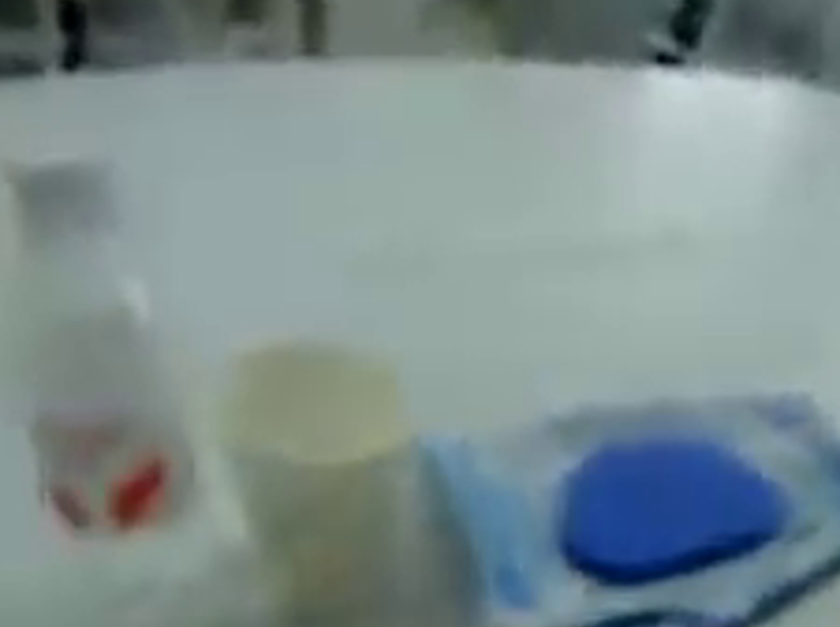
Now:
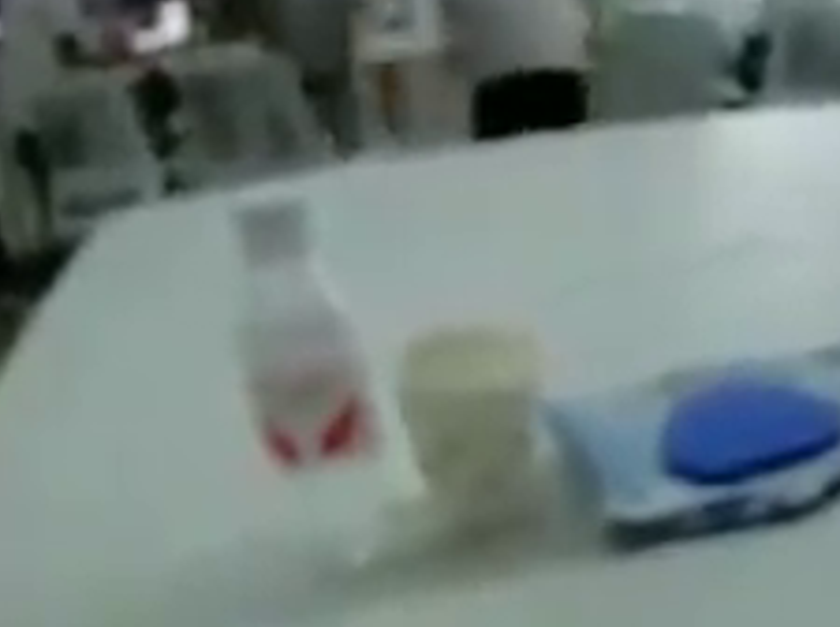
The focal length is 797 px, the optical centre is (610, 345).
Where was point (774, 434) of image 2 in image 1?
[699, 521]
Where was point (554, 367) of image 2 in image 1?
[435, 373]
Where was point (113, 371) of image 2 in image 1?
out of view
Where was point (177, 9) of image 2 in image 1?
out of view
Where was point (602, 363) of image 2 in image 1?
[494, 377]
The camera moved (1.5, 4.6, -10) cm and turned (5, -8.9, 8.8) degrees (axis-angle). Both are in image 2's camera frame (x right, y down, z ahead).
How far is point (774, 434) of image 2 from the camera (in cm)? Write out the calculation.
In image 1: (699, 521)
Lens distortion: small
With the camera's turn undone = (699, 521) rotated by (-5, 8.9, -8.8) degrees = (864, 576)
Parallax in y = 576 - 434 = 142 px
Pixels from centre = 576 - 345 = 231 px
Depth = (focal length * move down - pixels from centre * move ahead) / parallax = (797 * 4.6 - 231 * (-10)) / 142 = (3666.2 - (-2310)) / 142 = 5976.2 / 142 = 42.1 cm
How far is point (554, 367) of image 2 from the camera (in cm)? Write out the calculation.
In image 1: (435, 373)
Lens distortion: small
With the camera's turn undone = (435, 373) rotated by (-5, 8.9, -8.8) degrees = (572, 458)
Parallax in y = 458 - 367 = 91 px
Pixels from centre = 458 - 345 = 113 px
Depth = (focal length * move down - pixels from centre * move ahead) / parallax = (797 * 4.6 - 113 * (-10)) / 91 = (3666.2 - (-1130)) / 91 = 4796.2 / 91 = 52.7 cm
